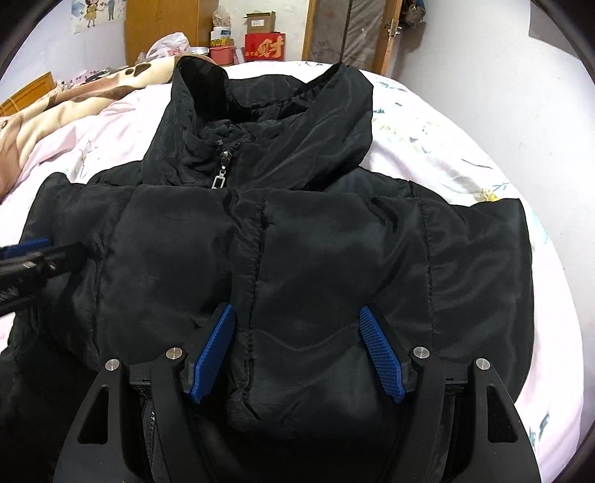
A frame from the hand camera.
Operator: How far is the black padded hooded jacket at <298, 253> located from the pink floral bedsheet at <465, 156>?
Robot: 33.4cm
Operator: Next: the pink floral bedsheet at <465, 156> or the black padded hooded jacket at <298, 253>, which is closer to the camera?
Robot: The black padded hooded jacket
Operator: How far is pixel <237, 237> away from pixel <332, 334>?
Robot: 7.9cm
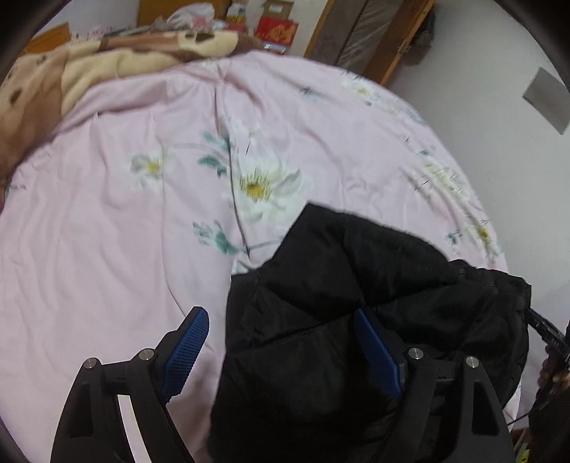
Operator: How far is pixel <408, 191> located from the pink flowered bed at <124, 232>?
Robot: 48.4cm
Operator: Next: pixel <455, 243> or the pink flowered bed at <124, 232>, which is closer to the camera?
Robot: The pink flowered bed at <124, 232>
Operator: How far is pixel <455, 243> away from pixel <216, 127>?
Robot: 52.3cm
